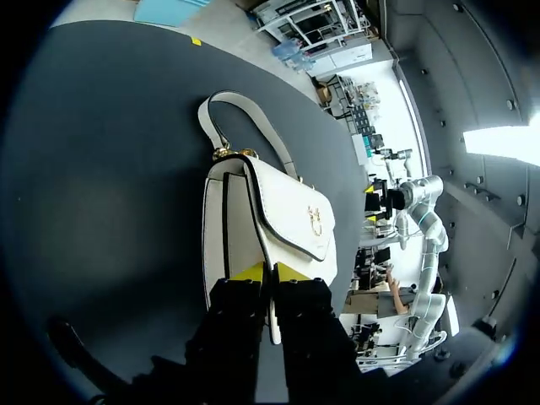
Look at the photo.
Work out how far the spot at pixel (259, 115) is from the bag at (270, 219). Use m.

0.177

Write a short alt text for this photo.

A gripper with yellow tips reaches a white handbag on a dark table, with a white robot arm in the background.

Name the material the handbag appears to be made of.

Leather or faux leather

Any idea how far the spot at pixel (268, 143) is from the spot at pixel (310, 127)? Use m.

0.253

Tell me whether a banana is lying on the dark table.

No, there is no banana on the dark table.

